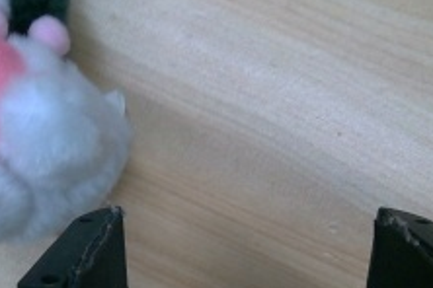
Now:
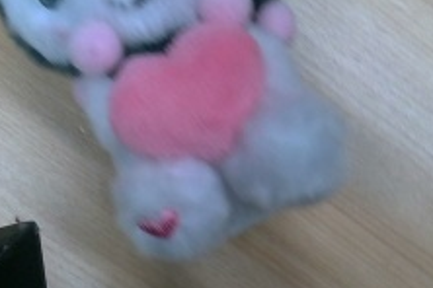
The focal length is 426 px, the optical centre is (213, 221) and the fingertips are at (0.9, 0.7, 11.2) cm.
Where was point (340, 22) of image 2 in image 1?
[153, 38]
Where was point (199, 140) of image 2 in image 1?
out of view
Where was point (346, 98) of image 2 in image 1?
[172, 101]
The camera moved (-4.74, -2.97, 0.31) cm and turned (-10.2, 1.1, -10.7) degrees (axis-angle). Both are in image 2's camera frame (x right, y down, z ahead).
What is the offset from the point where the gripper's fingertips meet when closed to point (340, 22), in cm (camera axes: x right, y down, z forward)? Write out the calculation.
In image 1: (153, 38)
Lens distortion: small
With the camera's turn undone = (153, 38) rotated by (10.2, -1.1, 10.7) degrees = (184, -71)
Shift in x = 184 − 340 = -156 px
Pixels from centre = 184 − 213 = -29 px
Depth = (focal length × move right − pixels from centre × move ahead) / shift = (426 × (-4.74) − (-29) × 0.31) / (-156) = (-2019.24 − (-8.99)) / (-156) = -2010.25 / (-156) = 12.9 cm
Right of the camera = (x − centre x) × depth / focal length = (340 − 213) × 12.9 / 426 = 3.8 cm
Down from the camera = (y − centre y) × depth / focal length = (22 − 221) × 12.9 / 426 = -6.0 cm
Offset = (right, down, depth) − fingertips = (3.8, -6.0, 12.9) − (0.9, 0.7, 11.2) = (2.9, -6.7, 1.7) cm
Between the fingers? no
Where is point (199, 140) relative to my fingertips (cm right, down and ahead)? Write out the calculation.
In image 1: out of view, so can't triangulate
Depth ≈ 8.0 cm
Right of the camera = (x − centre x) × depth / focal length = (199 − 213) × 8.0 / 426 = -0.3 cm
Down from the camera = (y − centre y) × depth / focal length = (140 − 221) × 8.0 / 426 = -1.5 cm
Offset = (right, down, depth) − fingertips = (-0.3, -1.5, 8.0) − (0.9, 0.7, 11.2) = (-1.2, -2.2, -3.2) cm
Between the fingers? no
